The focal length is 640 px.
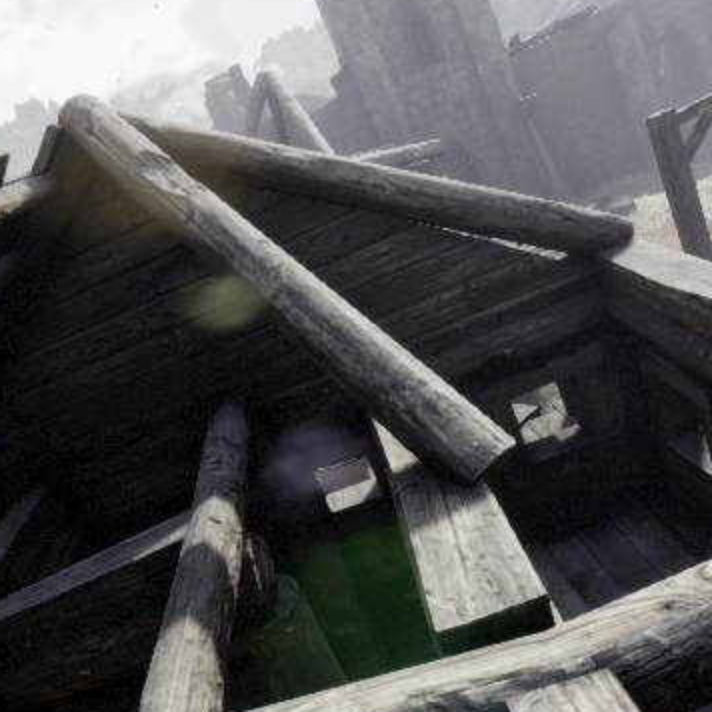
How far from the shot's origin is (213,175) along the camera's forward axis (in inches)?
236

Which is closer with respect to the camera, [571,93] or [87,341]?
[87,341]

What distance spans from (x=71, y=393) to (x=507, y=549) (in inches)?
200

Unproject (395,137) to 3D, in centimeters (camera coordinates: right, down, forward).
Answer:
(142, -889, 2674)

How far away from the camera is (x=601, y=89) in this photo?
2865 centimetres

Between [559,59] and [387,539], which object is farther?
[559,59]

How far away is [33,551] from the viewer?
5.72 metres

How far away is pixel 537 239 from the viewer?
6.49m

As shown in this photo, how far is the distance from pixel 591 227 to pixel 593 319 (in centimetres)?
100

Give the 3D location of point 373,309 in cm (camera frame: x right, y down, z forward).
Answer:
(14, -47, 660)

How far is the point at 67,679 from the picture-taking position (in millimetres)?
4424

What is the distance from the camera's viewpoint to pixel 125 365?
21.3ft

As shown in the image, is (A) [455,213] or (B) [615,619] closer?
(B) [615,619]

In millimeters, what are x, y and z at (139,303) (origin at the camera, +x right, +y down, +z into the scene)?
(-2238, -544, 6327)

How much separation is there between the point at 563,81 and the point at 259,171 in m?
25.9

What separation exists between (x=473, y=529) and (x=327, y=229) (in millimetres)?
3735

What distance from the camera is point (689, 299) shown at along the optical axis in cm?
533

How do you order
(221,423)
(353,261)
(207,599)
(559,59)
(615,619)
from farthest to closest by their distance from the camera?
1. (559,59)
2. (353,261)
3. (221,423)
4. (207,599)
5. (615,619)

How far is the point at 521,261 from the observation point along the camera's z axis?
661 cm

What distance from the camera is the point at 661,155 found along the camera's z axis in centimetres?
1079

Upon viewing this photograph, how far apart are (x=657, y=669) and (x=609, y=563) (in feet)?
17.2

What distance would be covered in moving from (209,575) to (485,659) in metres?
1.84

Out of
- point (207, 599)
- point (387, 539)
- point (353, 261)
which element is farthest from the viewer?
point (387, 539)
